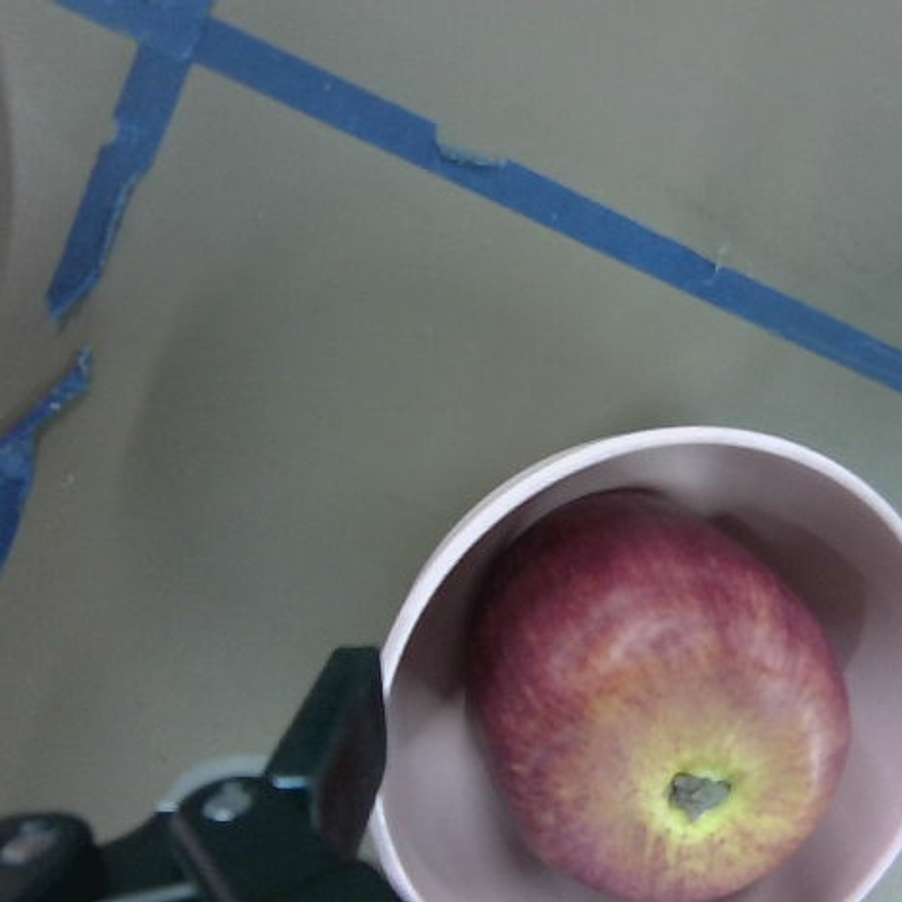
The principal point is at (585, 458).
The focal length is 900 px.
### Camera-frame coordinates of the apple (x right, y down, z forward), in centimetres?
(1.3, 4.3, 16.2)

